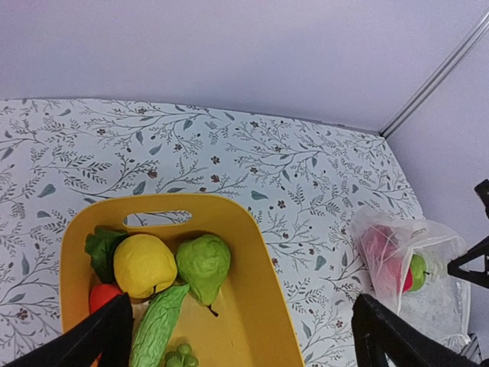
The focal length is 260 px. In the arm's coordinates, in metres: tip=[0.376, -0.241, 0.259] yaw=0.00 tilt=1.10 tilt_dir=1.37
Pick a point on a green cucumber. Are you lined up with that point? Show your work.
Green cucumber: at (158, 323)
Where the gripper would land if it went straight down: (173, 327)
Gap right in the image ≈ -0.017 m
Gap up in the image ≈ 0.003 m
Image right, in the arm's axes = (cos(yaw), sin(yaw)) = (cos(0.00), sin(0.00)) = (1.000, 0.000)
Image up, in the arm's axes = (-sin(yaw), cos(yaw)) = (0.000, 1.000)
Move = gap right × image right + gap up × image up = -0.017 × (1.000, 0.000) + 0.003 × (0.000, 1.000) = (-0.017, 0.003) m
New position = tip + move = (0.376, -0.241) + (-0.017, 0.003) = (0.359, -0.238) m
Distance to move = √((-0.017)² + 0.003²) = 0.017 m
Lined up (within 0.02 m)? 0.017 < 0.02, so yes
